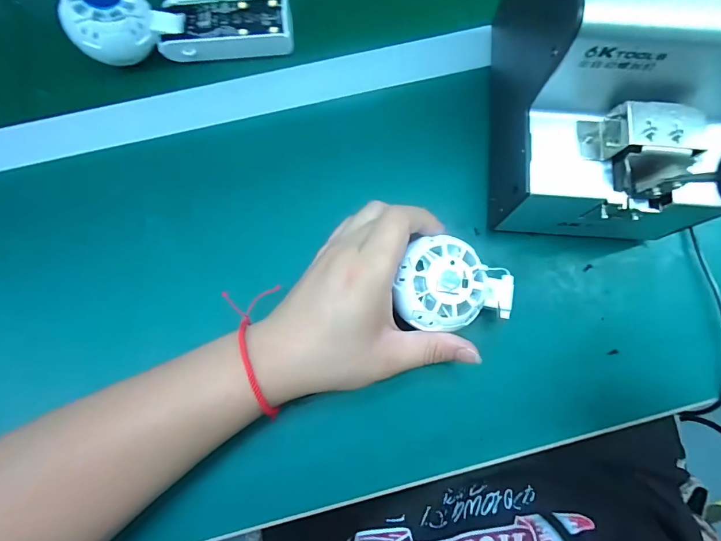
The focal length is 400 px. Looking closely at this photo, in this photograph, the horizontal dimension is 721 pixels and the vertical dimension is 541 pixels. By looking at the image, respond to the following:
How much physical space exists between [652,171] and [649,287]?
11.5 centimetres

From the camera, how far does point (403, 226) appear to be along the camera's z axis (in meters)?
0.235

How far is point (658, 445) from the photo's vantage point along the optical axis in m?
0.431

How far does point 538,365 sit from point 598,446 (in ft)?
0.698

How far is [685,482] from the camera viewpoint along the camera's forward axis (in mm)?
409

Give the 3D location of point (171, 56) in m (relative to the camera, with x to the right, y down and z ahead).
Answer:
(-0.157, -0.180, 0.337)

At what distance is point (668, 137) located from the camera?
20.6 cm

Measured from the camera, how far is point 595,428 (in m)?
0.273

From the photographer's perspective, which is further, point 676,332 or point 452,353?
point 676,332

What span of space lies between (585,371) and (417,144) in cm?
31.1

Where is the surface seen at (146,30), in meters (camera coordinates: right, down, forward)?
(-0.172, -0.194, 0.324)

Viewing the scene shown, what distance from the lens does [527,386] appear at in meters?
0.285

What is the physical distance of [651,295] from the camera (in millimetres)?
290

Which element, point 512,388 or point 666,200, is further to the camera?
point 512,388

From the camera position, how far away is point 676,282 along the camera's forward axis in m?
0.292

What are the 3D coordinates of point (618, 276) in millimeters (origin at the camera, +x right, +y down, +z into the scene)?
(195, 4, 293)

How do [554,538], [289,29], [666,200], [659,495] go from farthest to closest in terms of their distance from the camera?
[659,495], [289,29], [554,538], [666,200]

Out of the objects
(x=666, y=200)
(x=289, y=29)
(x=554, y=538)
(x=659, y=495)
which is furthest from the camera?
(x=659, y=495)

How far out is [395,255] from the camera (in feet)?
0.772

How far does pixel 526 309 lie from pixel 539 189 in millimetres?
95

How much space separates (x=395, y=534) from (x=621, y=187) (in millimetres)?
293

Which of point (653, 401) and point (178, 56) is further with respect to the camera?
point (178, 56)

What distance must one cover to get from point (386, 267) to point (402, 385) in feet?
0.333
